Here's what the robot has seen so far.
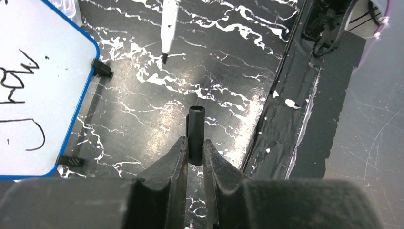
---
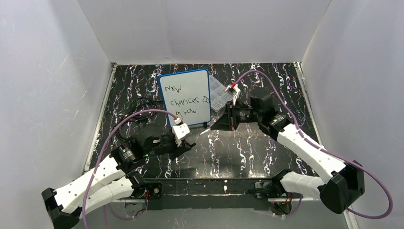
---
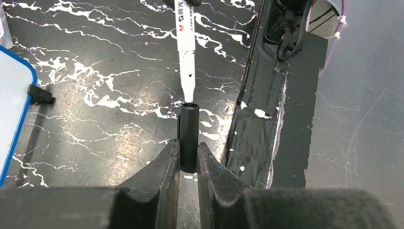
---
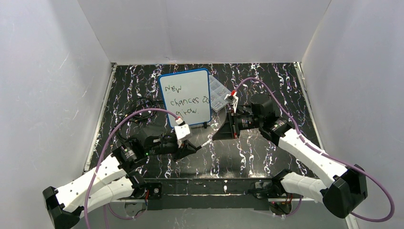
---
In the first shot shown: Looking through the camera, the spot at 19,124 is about 23.4 centimetres away.
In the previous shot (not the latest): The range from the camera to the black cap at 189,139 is 13.9 centimetres.
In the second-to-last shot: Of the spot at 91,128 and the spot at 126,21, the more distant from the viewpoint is the spot at 126,21.
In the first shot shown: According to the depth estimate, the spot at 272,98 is 34.8 centimetres from the camera.
